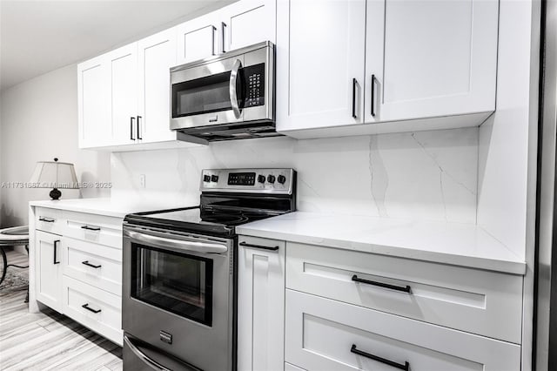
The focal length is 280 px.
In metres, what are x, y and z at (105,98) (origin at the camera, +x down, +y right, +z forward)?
(-0.68, -1.35, 2.22)

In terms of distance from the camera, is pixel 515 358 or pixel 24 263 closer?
pixel 515 358

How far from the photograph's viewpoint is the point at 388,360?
97cm

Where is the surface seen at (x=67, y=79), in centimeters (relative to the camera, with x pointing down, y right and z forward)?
(-131, -261, 350)

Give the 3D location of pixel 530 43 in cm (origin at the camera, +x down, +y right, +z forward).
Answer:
(-40, 72, 81)

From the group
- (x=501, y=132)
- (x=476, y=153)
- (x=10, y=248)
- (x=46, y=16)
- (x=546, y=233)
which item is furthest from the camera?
(x=10, y=248)

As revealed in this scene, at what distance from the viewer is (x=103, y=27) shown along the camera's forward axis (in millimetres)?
2645

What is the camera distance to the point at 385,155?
5.08 feet

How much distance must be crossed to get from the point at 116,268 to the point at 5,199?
446 centimetres

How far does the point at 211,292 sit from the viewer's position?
1.30 meters

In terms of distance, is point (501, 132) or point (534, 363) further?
point (501, 132)

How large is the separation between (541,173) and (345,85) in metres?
0.80

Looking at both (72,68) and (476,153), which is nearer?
(476,153)

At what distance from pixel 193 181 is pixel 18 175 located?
13.2 feet

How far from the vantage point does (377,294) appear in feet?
3.22

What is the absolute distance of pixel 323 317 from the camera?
1083mm

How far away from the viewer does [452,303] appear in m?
0.87

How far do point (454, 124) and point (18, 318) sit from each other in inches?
138

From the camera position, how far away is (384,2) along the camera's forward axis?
1202 mm

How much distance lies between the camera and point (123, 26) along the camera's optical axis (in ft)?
8.62

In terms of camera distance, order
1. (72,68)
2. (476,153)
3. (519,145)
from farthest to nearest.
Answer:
(72,68), (476,153), (519,145)

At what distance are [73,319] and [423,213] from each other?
2564 millimetres

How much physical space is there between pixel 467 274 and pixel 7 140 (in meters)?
6.37
